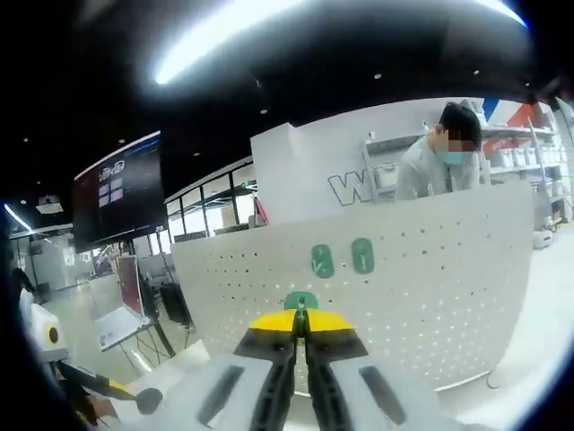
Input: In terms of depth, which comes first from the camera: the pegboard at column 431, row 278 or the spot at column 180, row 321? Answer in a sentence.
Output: When the pegboard at column 431, row 278 and the spot at column 180, row 321 are compared by distance to the camera, the closer is the pegboard at column 431, row 278.
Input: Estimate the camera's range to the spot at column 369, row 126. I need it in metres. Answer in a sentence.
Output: Looking through the camera, the spot at column 369, row 126 is about 2.401 metres away.
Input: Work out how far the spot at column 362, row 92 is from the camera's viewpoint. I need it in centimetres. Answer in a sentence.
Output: In camera coordinates, the spot at column 362, row 92 has a depth of 207.6 centimetres.
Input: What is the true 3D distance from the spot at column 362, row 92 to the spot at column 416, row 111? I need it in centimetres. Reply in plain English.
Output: Straight-line distance, the spot at column 362, row 92 to the spot at column 416, row 111: 87.6 centimetres.
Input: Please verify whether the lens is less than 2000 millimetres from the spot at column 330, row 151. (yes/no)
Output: No
